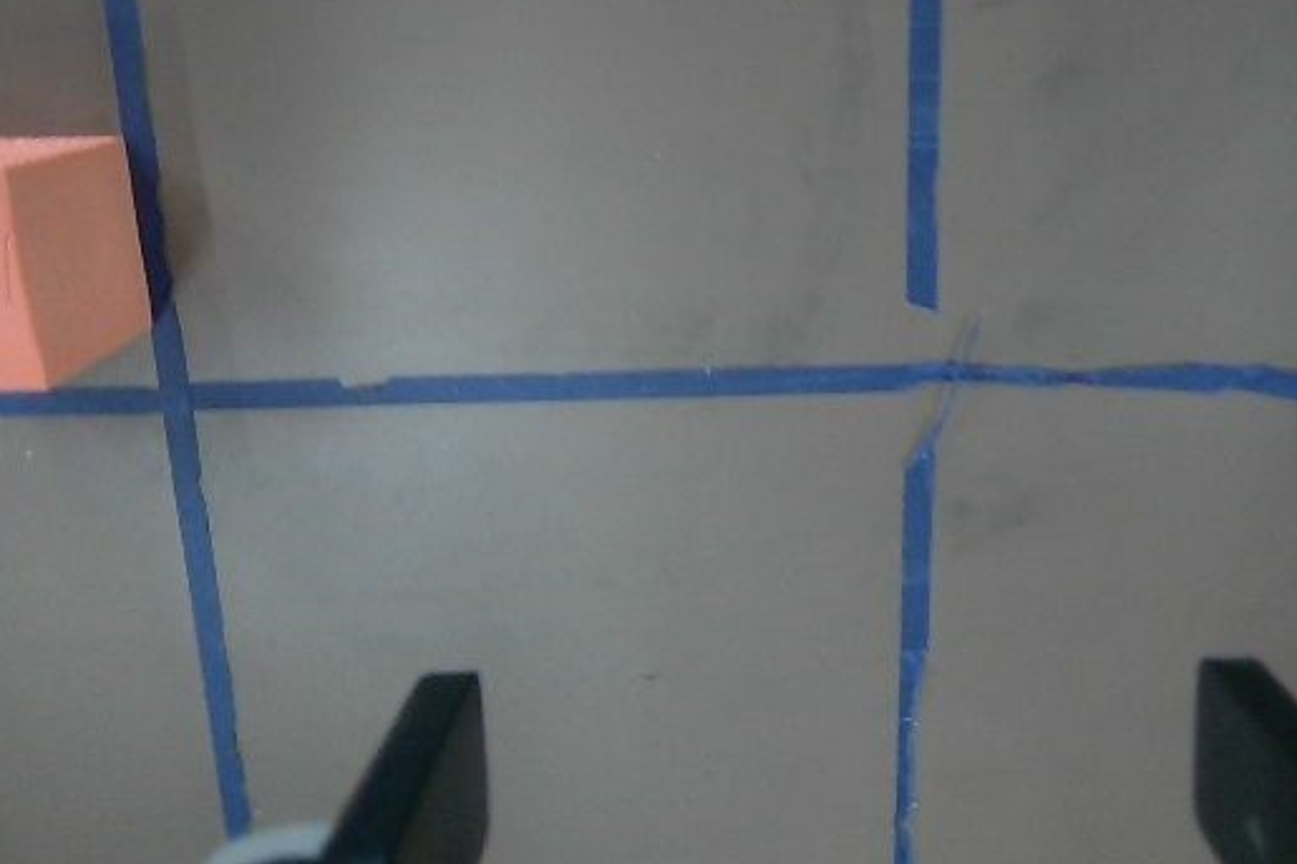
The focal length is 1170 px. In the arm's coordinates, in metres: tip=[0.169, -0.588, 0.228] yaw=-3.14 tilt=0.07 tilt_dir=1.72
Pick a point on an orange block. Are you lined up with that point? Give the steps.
Orange block: at (39, 250)
Spot straight below the gripper: (780, 333)
Gap right in the image ≈ -0.205 m
Gap up in the image ≈ 0.040 m
Image right, in the arm's axes = (cos(yaw), sin(yaw)) = (cos(-3.14), sin(-3.14)) = (-1.000, -0.002)
Image up, in the arm's axes = (-sin(yaw), cos(yaw)) = (0.002, -1.000)
Move = gap right × image right + gap up × image up = -0.205 × (-1.000, -0.002) + 0.040 × (0.002, -1.000) = (0.205, -0.040) m
New position = tip + move = (0.169, -0.588) + (0.205, -0.040) = (0.374, -0.628) m
Length of the move = √(0.205² + (-0.040)²) = 0.209 m
Lined up (within 0.02 m)? 0.209 ≥ 0.02, so no
